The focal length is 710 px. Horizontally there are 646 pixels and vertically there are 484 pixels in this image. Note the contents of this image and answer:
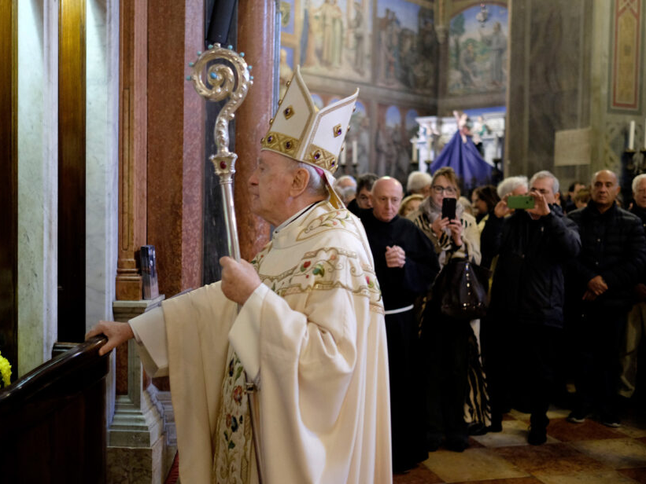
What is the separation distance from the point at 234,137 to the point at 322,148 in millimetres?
3315

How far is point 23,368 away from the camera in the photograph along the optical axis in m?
3.24

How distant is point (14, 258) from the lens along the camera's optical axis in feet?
10.6

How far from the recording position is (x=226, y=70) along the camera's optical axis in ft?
8.14

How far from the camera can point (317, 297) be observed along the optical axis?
85.2 inches

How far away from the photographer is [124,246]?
157 inches

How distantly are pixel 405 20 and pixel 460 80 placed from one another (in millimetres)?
2557

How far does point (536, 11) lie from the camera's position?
11.9 meters

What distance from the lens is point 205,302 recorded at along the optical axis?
2544 mm

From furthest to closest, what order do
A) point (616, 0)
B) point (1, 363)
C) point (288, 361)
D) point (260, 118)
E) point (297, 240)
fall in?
point (616, 0) → point (260, 118) → point (1, 363) → point (297, 240) → point (288, 361)

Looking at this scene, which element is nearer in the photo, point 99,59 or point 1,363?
point 1,363

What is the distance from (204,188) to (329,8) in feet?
52.4

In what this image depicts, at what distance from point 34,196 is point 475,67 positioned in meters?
20.7

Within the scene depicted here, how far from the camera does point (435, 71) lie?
22.9m

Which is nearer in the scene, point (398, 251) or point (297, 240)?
point (297, 240)

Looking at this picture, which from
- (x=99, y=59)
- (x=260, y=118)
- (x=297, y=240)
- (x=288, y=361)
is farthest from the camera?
(x=260, y=118)

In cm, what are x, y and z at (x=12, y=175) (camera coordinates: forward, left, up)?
(321, 140, 30)

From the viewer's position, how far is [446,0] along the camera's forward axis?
22.4 meters

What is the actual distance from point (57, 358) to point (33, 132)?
148 centimetres

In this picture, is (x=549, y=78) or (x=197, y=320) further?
(x=549, y=78)

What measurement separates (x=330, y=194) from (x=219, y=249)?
3.19m

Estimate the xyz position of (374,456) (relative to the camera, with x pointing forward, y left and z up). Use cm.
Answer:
(238, -17, -72)

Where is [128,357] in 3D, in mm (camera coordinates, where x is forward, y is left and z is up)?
(3999, 1093, -652)
